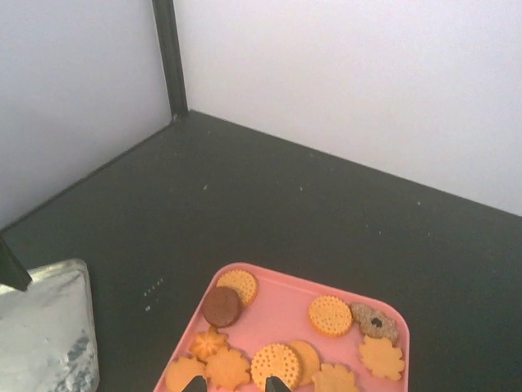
Question: Looking from the camera, on which side of the dark brown cookie at (222, 306) would you find the orange cookie at (329, 310), left or right?
Answer: right

Question: If this image had been mistakenly mirrored left-to-right, on which side of the dark brown cookie at (222, 306) would the orange cookie at (329, 310) appear, left or right?
Answer: left

